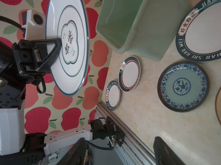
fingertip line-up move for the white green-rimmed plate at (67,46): 10.0 cm left, then 6.3 cm up
